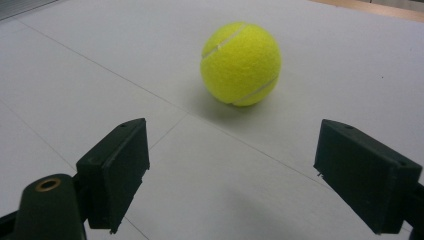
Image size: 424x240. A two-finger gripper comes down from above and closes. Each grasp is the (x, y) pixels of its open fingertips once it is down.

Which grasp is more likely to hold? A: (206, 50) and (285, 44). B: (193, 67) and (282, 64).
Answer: B

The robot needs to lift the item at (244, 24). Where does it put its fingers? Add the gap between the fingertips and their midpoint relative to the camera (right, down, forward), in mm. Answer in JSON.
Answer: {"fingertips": [[193, 73], [283, 66]], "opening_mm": 74, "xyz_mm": [22, -40, 176]}

